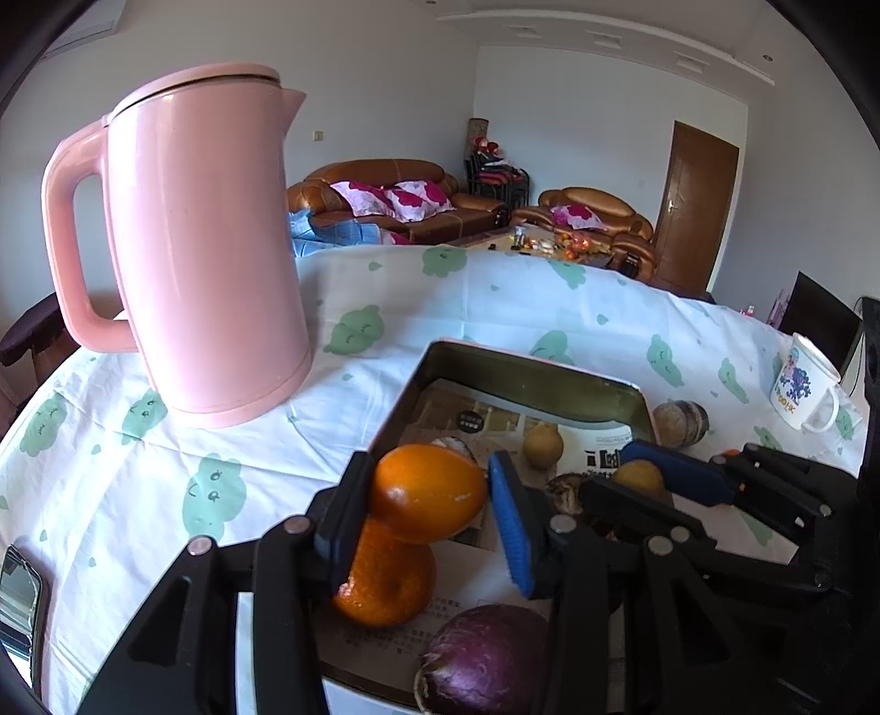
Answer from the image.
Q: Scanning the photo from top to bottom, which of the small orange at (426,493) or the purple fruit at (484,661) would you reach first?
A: the small orange
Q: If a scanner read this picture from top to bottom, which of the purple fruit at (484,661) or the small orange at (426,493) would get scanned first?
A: the small orange
